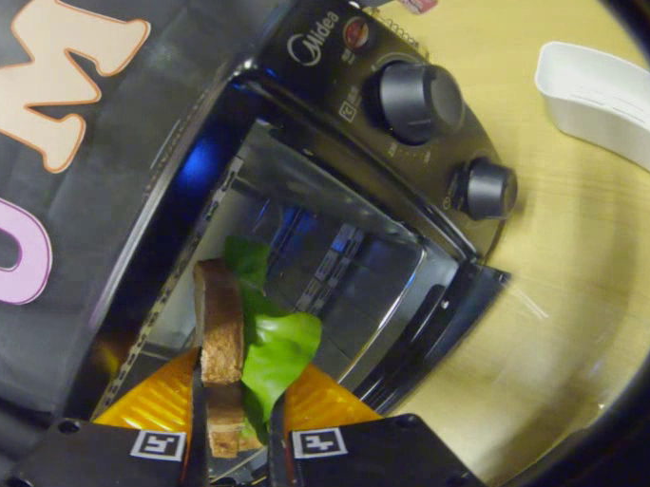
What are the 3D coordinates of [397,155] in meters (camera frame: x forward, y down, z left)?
(0.112, -0.037, -0.029)

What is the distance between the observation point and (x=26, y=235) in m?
0.355

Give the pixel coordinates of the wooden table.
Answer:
(566, 251)

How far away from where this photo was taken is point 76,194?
39.2cm

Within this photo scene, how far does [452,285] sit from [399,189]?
9.7 cm

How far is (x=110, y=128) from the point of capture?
39.3 cm

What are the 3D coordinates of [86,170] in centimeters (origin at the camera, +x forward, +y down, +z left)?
(39.0, -13.9, 38.8)

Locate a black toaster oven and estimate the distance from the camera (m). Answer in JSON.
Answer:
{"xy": [348, 90], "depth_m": 0.090}

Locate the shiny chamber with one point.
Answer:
[309,251]

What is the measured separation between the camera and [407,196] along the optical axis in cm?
12.9

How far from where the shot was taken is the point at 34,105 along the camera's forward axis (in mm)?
297

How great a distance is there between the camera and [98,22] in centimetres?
30.1

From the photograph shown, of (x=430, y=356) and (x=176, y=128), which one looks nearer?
(x=430, y=356)

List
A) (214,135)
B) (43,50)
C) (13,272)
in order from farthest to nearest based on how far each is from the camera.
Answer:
(13,272) → (43,50) → (214,135)

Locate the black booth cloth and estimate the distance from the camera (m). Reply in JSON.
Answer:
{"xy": [25, 156], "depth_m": 0.317}

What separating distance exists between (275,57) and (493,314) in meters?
0.200

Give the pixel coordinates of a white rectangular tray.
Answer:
(614, 108)

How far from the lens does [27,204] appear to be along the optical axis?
34.3cm

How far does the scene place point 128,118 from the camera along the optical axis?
405 millimetres

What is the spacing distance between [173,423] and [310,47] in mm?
136

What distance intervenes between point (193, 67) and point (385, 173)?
1.706 feet

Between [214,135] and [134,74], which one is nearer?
[214,135]
